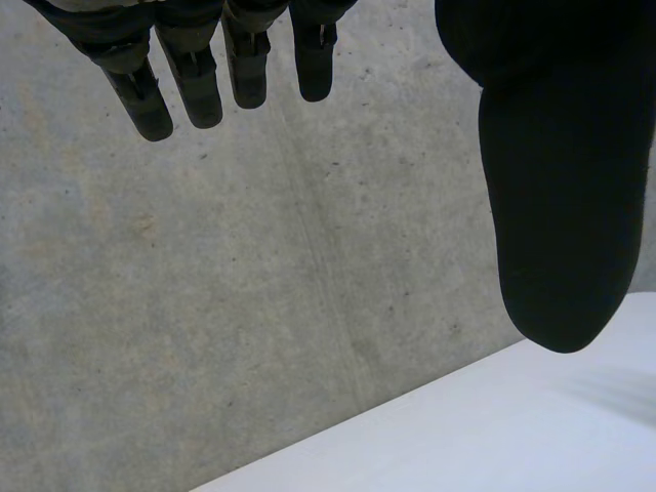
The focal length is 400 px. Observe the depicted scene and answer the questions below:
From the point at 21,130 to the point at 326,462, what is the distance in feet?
2.139

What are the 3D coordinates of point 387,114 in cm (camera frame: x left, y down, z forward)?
(-10.7, -24.6, 73.2)

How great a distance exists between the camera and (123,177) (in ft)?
1.982

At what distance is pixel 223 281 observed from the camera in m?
0.640

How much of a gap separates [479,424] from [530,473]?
0.382 ft

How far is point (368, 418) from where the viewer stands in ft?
2.201

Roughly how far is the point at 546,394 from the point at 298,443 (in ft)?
1.276

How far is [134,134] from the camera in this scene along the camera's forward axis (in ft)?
2.001

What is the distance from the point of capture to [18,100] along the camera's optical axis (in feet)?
1.868

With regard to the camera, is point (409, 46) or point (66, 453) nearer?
point (66, 453)

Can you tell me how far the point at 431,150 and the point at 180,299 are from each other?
0.515 meters

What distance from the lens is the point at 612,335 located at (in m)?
0.690

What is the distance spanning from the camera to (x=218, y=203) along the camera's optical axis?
642mm

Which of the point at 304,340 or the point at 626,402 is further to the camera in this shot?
the point at 304,340

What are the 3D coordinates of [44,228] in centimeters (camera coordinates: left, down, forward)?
(40.8, -3.1, 57.2)

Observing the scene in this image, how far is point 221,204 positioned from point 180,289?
0.485ft

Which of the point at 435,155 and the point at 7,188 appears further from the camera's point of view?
the point at 435,155

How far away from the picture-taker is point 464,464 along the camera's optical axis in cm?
49.0

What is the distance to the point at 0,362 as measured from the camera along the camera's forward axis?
1.811 ft

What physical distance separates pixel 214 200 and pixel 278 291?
179mm

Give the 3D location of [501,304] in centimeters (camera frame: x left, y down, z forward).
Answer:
(-33.9, 10.9, 78.8)
